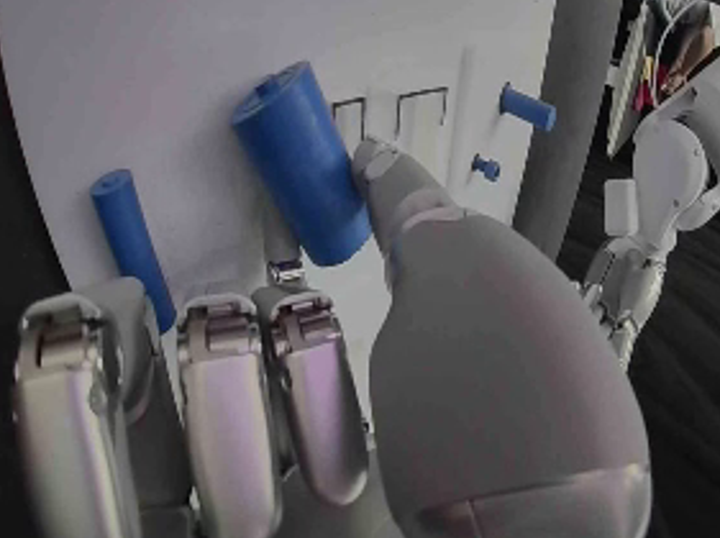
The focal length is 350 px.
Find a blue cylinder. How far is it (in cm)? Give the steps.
Position in the image: (301, 165)
Opposite edges: (267, 189), (347, 149)
Apparent span = √((347 - 267)² + (189 - 149)²) = 89 px
True span ≈ 3.2 cm
Depth = focal length × true span / apparent span = 350 × 3.2 / 89 = 12.6 cm
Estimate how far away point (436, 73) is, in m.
0.199
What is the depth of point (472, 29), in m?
0.210
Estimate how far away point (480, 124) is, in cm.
25.6
